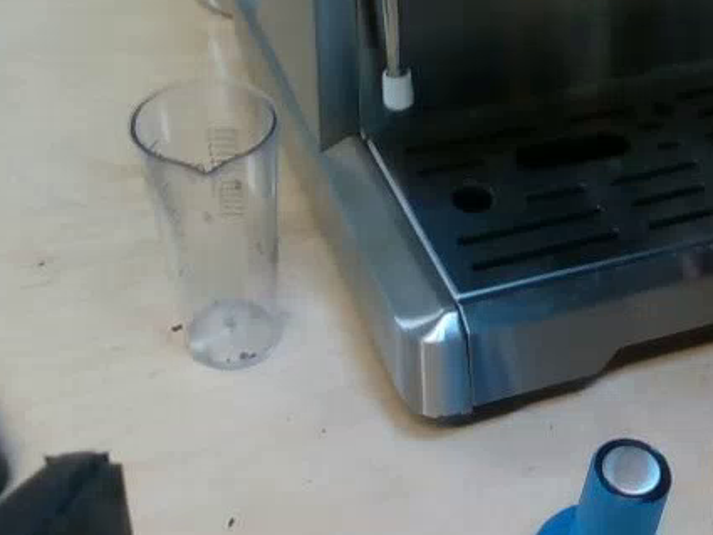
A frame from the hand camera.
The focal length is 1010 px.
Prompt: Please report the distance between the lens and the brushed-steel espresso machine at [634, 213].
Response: 42.2 centimeters.

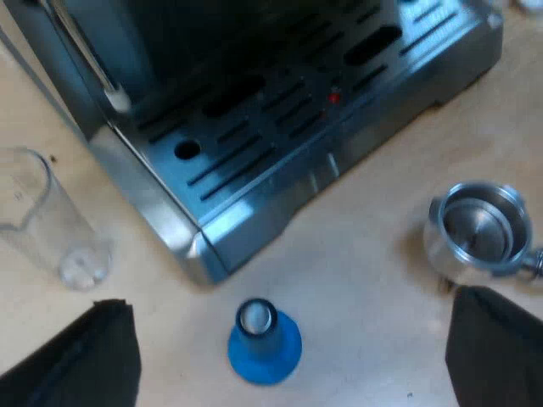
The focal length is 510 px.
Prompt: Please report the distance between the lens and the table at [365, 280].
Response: 37.8 centimeters.

